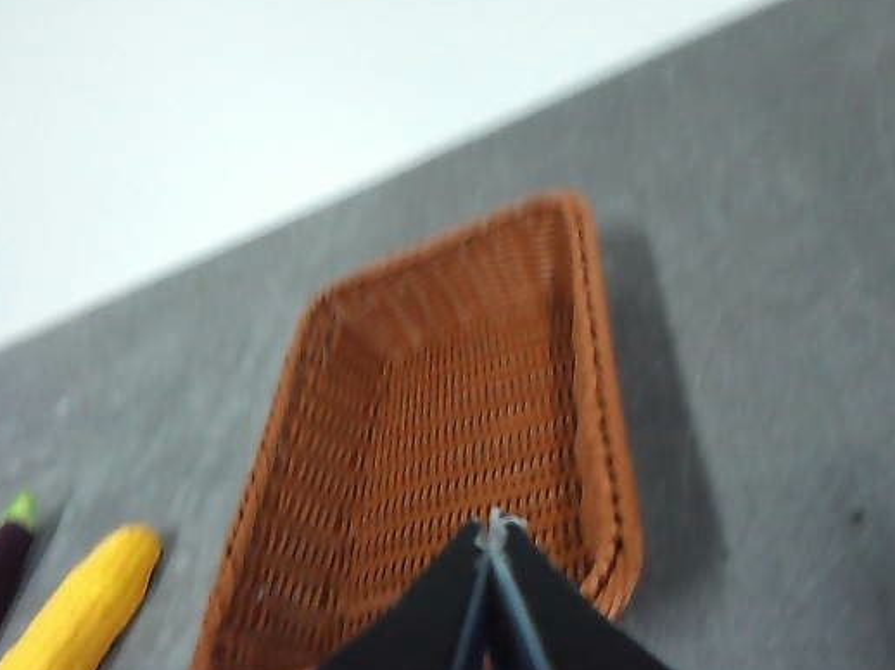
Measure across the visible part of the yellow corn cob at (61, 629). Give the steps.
Real size ≈ 4.5 cm
Edges: (40, 612), (101, 660)
Size in pixels = √((101 − 40)² + (660 − 612)²) = 78 px
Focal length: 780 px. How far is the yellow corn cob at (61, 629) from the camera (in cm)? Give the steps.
Distance = focal length × real size ÷ size in pixels = 780 × 4.5 ÷ 78 = 45.0 cm
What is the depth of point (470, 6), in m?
0.657
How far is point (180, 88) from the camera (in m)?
0.702
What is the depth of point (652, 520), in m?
0.346
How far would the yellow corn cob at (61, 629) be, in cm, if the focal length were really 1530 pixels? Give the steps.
Distance = focal length × real size ÷ size in pixels = 1530 × 4.5 ÷ 78 = 88.3 cm
